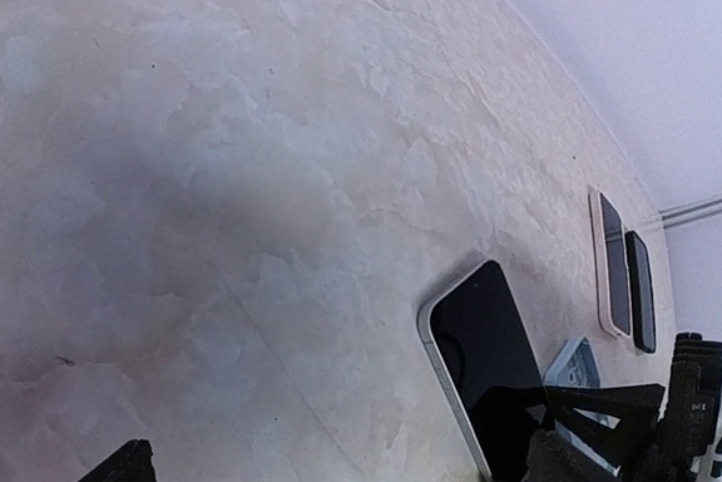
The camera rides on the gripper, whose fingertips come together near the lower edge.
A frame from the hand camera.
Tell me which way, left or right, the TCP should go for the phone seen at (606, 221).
right

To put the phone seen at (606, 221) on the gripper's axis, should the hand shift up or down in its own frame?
down

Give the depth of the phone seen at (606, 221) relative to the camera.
approx. 40.0 cm

